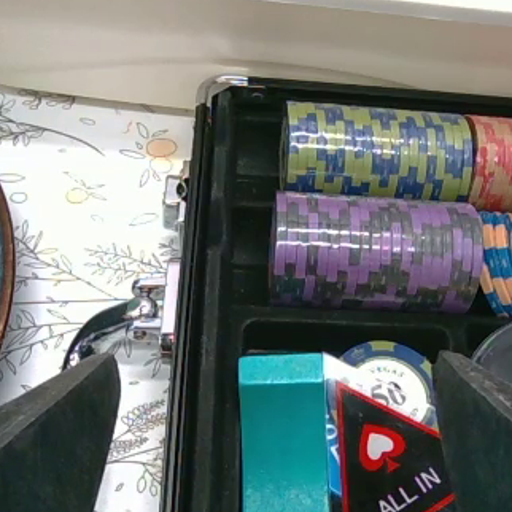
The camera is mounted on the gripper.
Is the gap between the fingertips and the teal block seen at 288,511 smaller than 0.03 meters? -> No
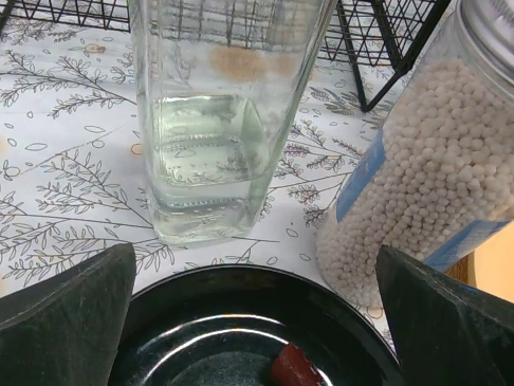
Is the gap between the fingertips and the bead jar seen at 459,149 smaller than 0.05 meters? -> No
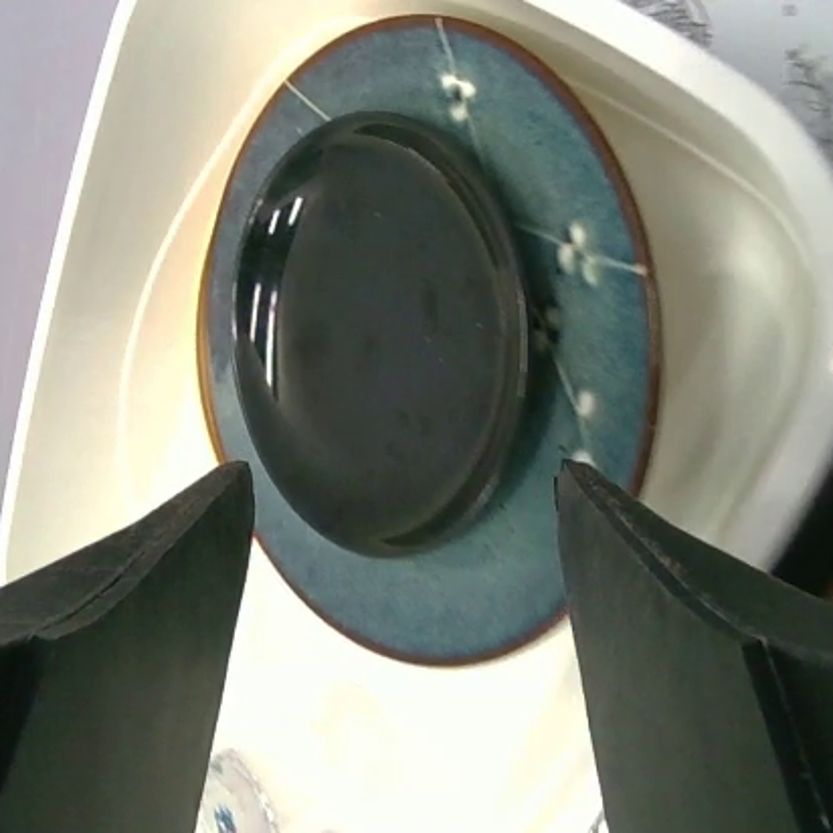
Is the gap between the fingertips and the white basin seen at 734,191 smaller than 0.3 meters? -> Yes
